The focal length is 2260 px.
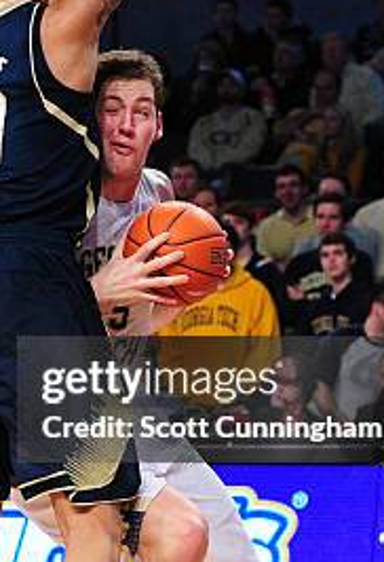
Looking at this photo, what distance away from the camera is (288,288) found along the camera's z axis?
12.6m

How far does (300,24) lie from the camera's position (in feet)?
56.7

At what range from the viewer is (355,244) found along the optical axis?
43.1 feet

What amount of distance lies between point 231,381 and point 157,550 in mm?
5641

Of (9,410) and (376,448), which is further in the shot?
(376,448)

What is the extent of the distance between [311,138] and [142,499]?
899cm

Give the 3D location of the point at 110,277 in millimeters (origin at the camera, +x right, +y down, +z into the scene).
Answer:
(-220, -8, 6126)

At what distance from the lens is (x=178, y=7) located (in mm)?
18914

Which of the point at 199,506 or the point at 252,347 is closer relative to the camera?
the point at 199,506

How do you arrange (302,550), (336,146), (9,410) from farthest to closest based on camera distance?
(336,146), (302,550), (9,410)

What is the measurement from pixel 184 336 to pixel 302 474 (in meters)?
1.35

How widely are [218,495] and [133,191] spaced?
90cm

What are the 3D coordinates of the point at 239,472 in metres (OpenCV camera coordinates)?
(0.22, 0.90, 10.78)

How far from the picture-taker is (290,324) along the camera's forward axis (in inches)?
488

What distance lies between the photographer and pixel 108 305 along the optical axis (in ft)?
20.2

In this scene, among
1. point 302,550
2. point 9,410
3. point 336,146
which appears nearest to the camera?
point 9,410

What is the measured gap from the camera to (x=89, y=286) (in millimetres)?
5949

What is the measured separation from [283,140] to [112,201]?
29.6 ft

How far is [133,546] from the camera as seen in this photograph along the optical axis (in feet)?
20.3

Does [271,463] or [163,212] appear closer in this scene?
[163,212]

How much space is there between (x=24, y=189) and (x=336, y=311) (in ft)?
21.3

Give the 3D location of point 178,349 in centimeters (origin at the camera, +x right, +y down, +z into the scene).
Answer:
(-7, 35, 1174)

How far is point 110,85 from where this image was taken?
6.34 m
